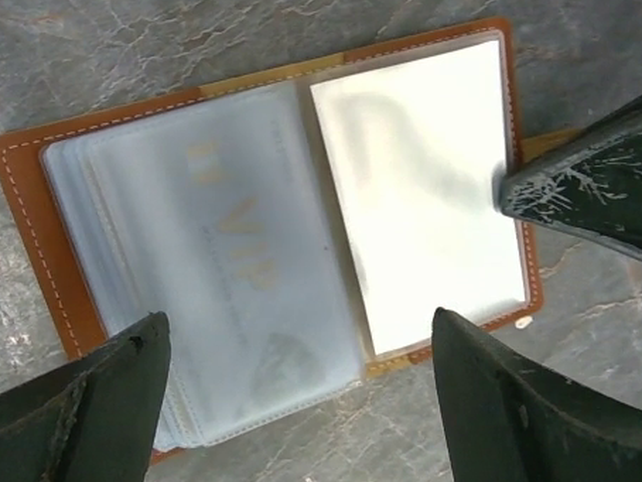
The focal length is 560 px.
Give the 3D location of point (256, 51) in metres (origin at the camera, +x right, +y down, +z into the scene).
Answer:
(-0.019, -0.055, 0.163)

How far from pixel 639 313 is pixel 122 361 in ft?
0.678

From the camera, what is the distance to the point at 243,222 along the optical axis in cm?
16.2

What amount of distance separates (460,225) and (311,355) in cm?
6.6

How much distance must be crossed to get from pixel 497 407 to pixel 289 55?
0.116 meters

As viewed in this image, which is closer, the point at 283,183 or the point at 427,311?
the point at 283,183

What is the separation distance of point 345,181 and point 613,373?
14.5 centimetres

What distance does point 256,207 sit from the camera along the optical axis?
0.163 meters

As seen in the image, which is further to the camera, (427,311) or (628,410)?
(427,311)

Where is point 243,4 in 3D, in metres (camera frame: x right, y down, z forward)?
(-0.022, -0.068, 0.160)

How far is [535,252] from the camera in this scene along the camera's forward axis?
205mm

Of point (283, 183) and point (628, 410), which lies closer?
point (628, 410)

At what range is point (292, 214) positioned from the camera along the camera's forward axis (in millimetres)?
167

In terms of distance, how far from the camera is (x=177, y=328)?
159mm

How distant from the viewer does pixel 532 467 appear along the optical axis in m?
0.085

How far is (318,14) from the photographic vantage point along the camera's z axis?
0.168 m

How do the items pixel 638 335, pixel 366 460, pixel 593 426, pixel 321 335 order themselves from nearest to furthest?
pixel 593 426
pixel 321 335
pixel 366 460
pixel 638 335

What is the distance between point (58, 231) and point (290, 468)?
108 millimetres

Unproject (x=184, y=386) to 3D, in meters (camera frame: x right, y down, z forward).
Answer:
(-0.040, 0.043, 0.161)

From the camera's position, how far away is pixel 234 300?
0.163 meters

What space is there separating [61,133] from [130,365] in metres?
0.072

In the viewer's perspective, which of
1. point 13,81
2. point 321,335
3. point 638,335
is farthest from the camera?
point 638,335

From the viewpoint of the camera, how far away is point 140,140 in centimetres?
15.2
